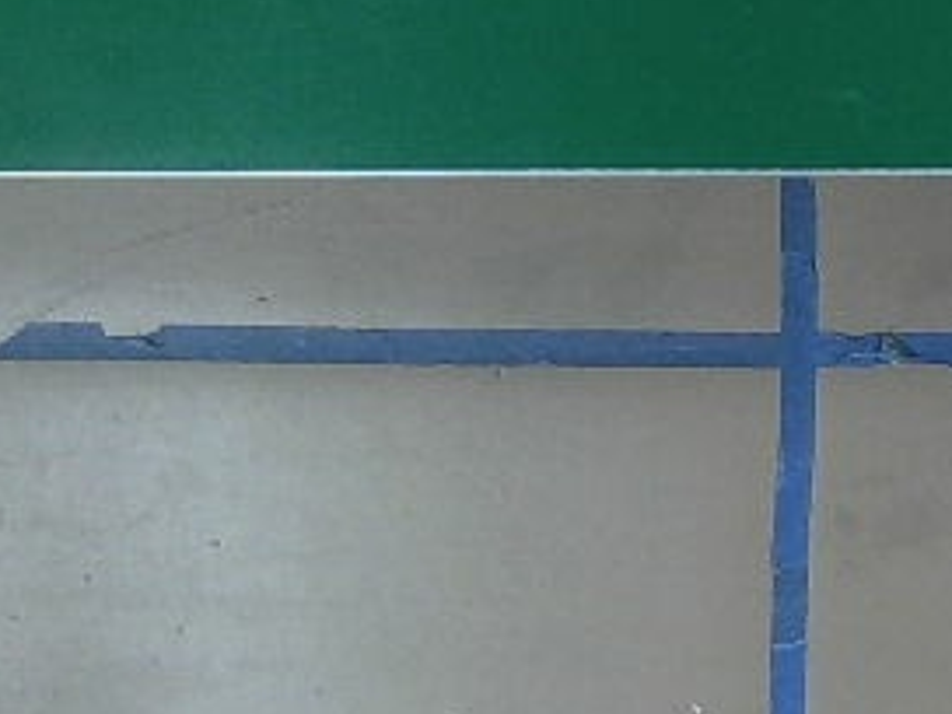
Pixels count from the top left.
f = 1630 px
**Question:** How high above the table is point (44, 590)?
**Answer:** Measured up from the table, point (44, 590) is at 0.0 centimeters.

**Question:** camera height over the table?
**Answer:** The lens's height over the table is 44.6 centimeters.

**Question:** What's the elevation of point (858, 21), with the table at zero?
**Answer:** Point (858, 21) is 7.4 centimeters above the table.

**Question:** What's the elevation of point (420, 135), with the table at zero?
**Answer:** Relative to the table, the height of point (420, 135) is 7.5 centimeters.

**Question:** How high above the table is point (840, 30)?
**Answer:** Point (840, 30) is 7.4 centimeters above the table.

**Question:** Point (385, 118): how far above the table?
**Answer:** Relative to the table, the height of point (385, 118) is 7.5 centimeters.

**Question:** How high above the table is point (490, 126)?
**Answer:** Relative to the table, the height of point (490, 126) is 7.5 centimeters.

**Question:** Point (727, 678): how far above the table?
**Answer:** Point (727, 678) is 0.0 centimeters above the table.

